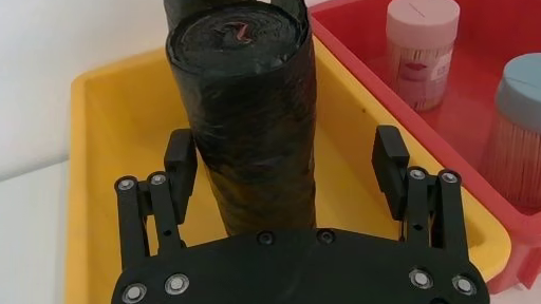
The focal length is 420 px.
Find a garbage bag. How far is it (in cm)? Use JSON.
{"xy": [243, 126], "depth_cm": 13.2}
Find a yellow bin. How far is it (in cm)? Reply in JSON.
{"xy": [95, 201], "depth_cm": 23.5}
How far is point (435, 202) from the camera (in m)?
0.130
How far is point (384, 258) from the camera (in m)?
0.094
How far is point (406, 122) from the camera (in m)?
0.234
